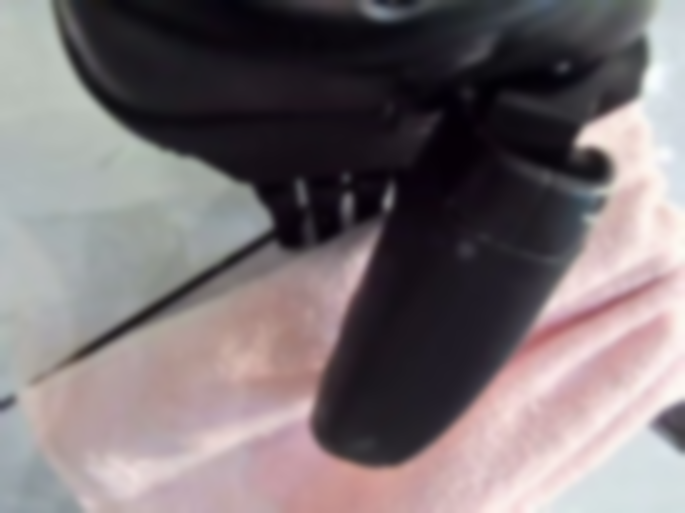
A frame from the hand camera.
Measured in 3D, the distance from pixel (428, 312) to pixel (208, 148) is 5.7cm.
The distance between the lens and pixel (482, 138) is 5.0cm.
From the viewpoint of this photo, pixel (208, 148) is 6.9cm away.
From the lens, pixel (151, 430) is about 13.9cm away.
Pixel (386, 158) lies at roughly 7.5cm from the camera.
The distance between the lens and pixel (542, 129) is 4.8cm.
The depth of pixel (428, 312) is 6.2cm.
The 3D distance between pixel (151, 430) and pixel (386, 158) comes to 14.9cm.
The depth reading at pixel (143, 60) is 4.8cm.
